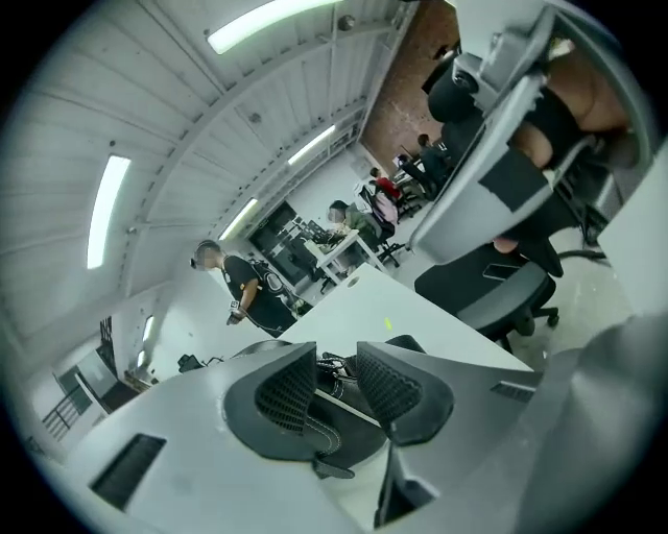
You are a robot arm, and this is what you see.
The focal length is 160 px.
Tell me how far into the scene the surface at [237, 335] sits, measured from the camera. 288.9 cm
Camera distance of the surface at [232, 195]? 272.6 cm
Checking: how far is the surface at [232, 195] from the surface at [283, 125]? 169.0 cm
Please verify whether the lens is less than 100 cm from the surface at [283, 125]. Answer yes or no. no
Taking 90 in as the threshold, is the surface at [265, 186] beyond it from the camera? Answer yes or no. yes
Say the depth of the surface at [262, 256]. 484.6 cm
